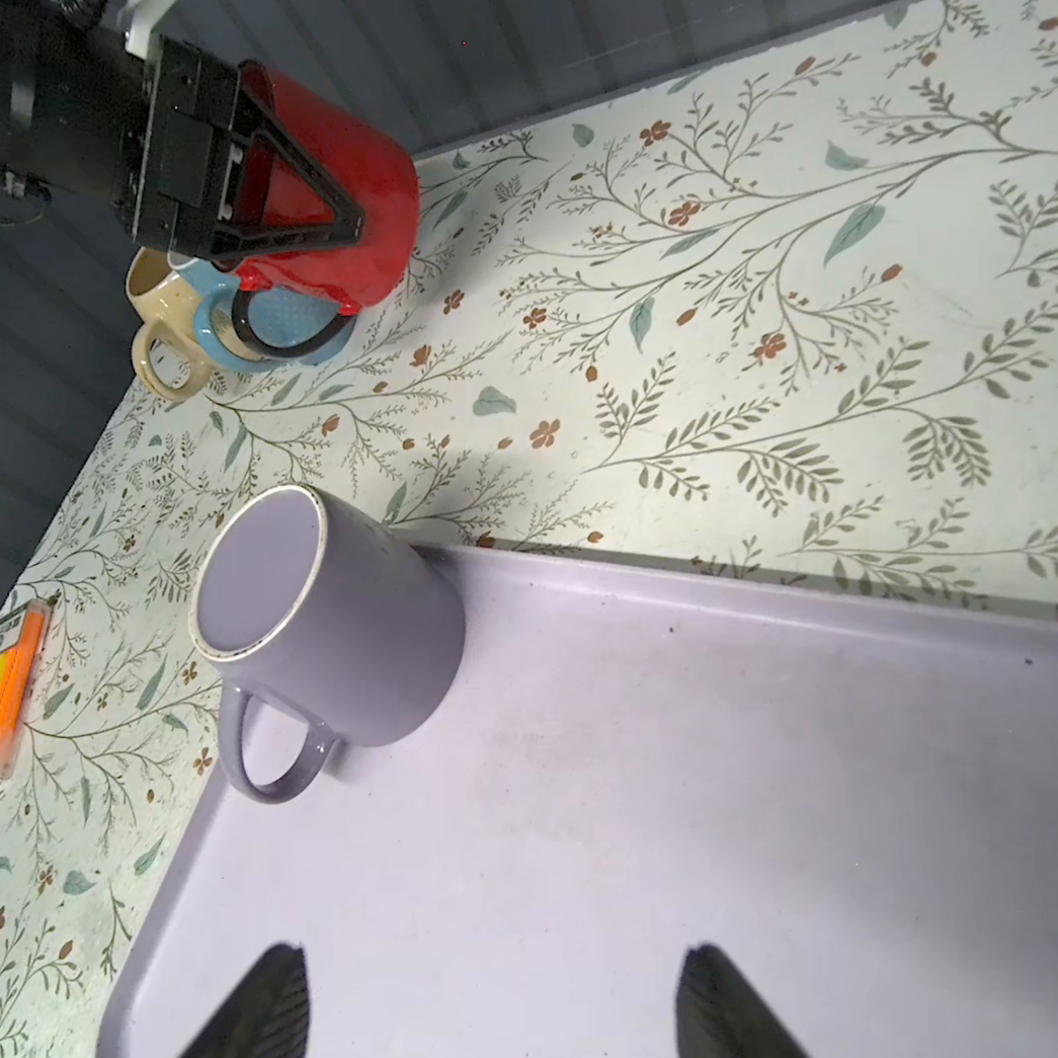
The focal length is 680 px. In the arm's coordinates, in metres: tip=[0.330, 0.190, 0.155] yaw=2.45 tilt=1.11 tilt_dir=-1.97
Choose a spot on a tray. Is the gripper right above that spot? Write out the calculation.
Tray: at (1018, 845)
Going straight down, the gripper lands at: (728, 1016)
Gap right in the image ≈ 0.083 m
Gap up in the image ≈ 0.035 m
Image right, in the arm's axes = (cos(yaw), sin(yaw)) = (cos(2.45), sin(2.45)) = (-0.770, 0.638)
Image up, in the arm's axes = (-sin(yaw), cos(yaw)) = (-0.638, -0.770)
Move = gap right × image right + gap up × image up = 0.083 × (-0.770, 0.638) + 0.035 × (-0.638, -0.770) = (-0.086, 0.026) m
Goal = tip + move = (0.330, 0.190) + (-0.086, 0.026) = (0.244, 0.216) m
Distance to move = √((-0.086)² + 0.026²) = 0.090 m
Lined up (within 0.02 m)? 0.090 ≥ 0.02, so no
